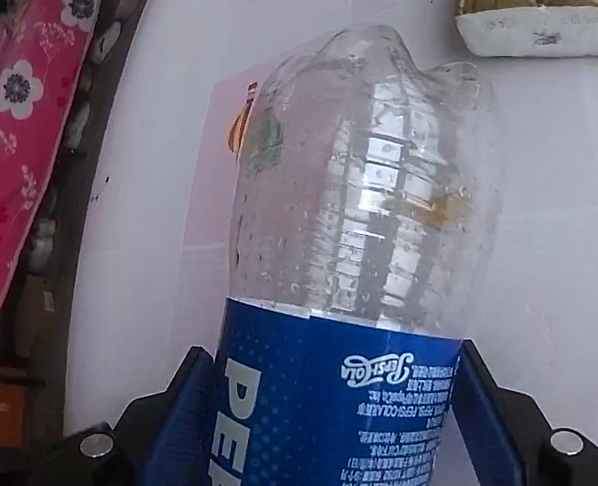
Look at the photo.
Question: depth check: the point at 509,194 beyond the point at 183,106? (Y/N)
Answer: N

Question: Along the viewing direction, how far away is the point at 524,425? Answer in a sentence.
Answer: The estimated depth of the point at 524,425 from the camera is 7.8 cm.

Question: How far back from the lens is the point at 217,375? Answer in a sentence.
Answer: The point at 217,375 lies at roughly 10.1 cm from the camera.

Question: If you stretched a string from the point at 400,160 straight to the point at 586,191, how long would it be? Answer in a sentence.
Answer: A straight line from the point at 400,160 to the point at 586,191 would be 5.3 cm long.

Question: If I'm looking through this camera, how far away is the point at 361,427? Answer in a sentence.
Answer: The point at 361,427 has a depth from the camera of 8.4 cm.

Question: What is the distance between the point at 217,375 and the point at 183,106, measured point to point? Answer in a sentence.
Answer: The real-world distance between the point at 217,375 and the point at 183,106 is approximately 20.1 cm.

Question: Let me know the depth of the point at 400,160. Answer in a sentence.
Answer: The z-distance from the camera to the point at 400,160 is 9.9 cm.

